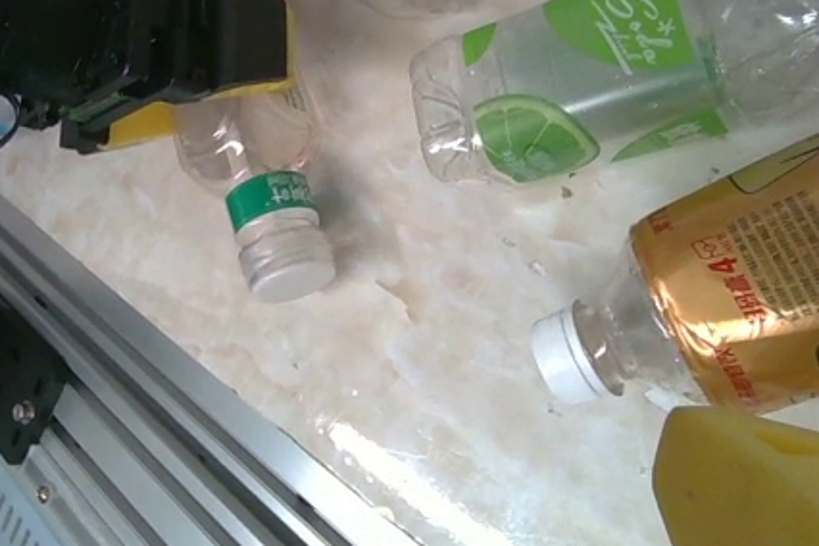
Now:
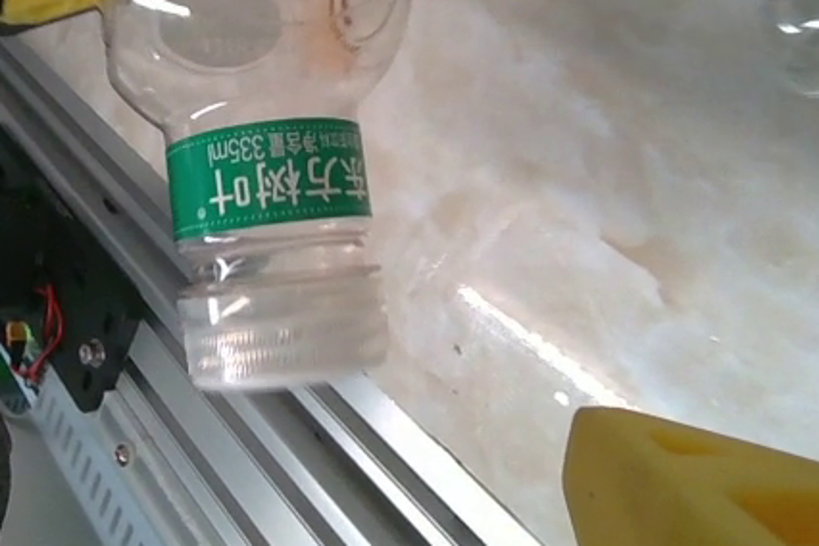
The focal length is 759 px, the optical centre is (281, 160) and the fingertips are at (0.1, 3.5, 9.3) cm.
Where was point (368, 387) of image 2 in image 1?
[239, 403]
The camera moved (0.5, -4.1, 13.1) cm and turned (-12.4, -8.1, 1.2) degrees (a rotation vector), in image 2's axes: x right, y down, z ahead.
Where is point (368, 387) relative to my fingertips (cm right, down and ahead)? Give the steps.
In image 1: (239, 403)
Lens distortion: small
Corrected for the turn = (239, 403) rotated by (12.4, 8.1, -1.2) degrees = (350, 231)
Parallax in y = 231 - 387 = -156 px
Pixels from centre = 231 - 160 = 71 px
Depth = (focal length * move down - pixels from centre * move ahead) / parallax = (759 * (-4.1) - 71 * 13.1) / (-156) = (-3111.9 - 930.1) / (-156) = -4042 / (-156) = 25.9 cm
Right of the camera = (x - centre x) * depth / focal length = (368 - 281) * 25.9 / 759 = 3.0 cm
Down from the camera = (y - centre y) * depth / focal length = (387 - 160) * 25.9 / 759 = 7.7 cm
From the fingertips = (right, down, depth) - fingertips = (3.0, 7.7, 25.9) - (0.1, 3.5, 9.3) = (2.9, 4.2, 16.6) cm
Would closing now pinch that exact spot? no
